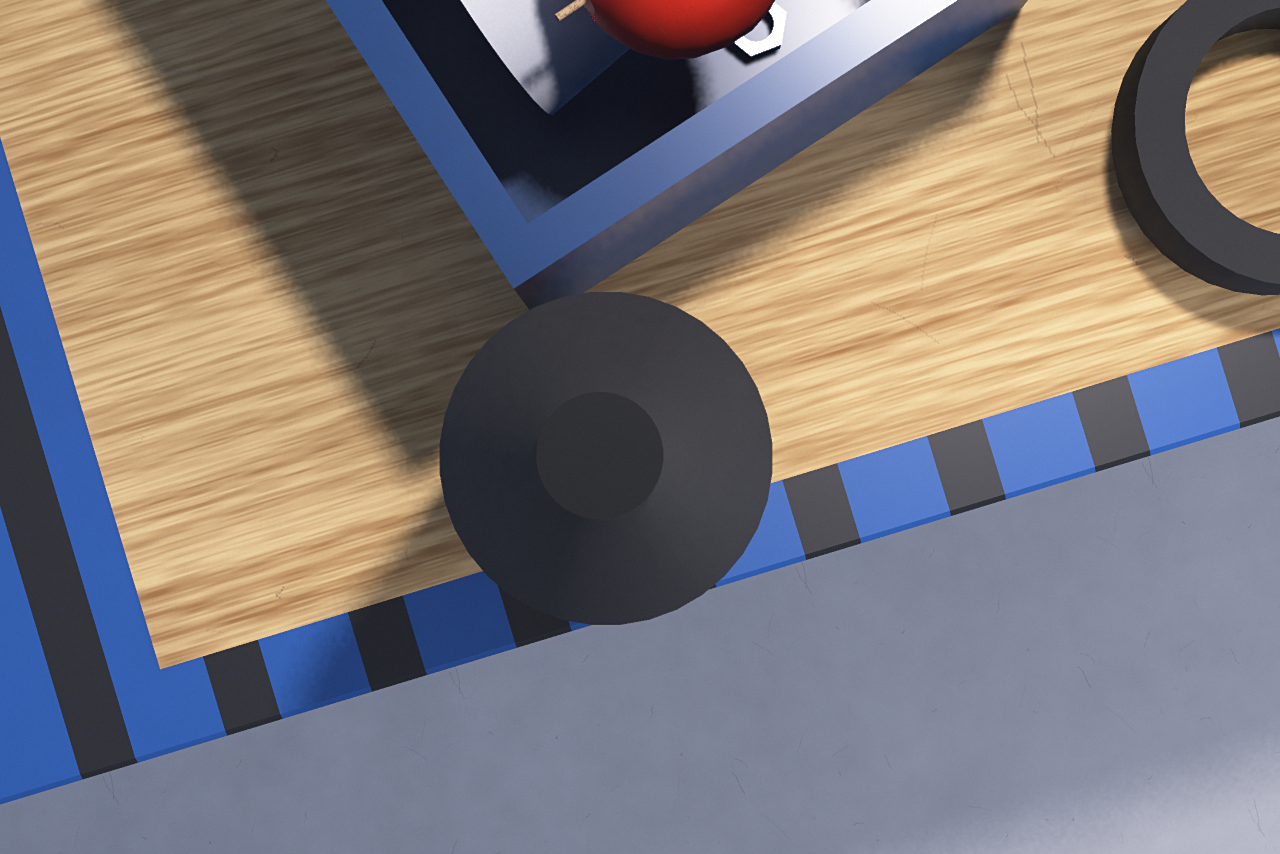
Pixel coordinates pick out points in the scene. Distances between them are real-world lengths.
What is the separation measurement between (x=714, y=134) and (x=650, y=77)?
17.3cm

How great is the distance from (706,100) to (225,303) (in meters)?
0.181

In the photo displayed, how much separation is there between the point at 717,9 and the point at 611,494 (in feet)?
0.691

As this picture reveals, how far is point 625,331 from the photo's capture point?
2.369 ft

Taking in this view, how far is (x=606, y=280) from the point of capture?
976 millimetres

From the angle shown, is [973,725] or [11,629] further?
[973,725]

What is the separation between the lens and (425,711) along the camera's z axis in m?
1.818

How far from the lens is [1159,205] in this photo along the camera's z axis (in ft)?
3.043

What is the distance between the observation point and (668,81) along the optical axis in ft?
3.197

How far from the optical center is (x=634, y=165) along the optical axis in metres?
0.807

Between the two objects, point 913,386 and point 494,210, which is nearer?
point 494,210

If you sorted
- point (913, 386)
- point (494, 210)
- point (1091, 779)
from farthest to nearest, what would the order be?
point (1091, 779) → point (913, 386) → point (494, 210)

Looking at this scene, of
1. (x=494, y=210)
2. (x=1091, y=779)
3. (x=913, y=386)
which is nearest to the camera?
(x=494, y=210)

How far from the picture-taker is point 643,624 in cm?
181.8

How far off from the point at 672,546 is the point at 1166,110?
30.3cm

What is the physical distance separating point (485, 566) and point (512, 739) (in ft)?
3.580

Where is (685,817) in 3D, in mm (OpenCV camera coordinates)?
(29, 251, 1816)

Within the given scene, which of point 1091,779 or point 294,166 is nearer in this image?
point 294,166

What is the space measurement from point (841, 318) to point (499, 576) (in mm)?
271

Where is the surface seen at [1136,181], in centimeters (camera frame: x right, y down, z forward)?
(16.6, -8.2, 94.4)

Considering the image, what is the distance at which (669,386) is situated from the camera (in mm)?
706

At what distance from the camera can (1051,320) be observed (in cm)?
97.5

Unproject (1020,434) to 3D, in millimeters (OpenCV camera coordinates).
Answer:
(131, 3, 975)
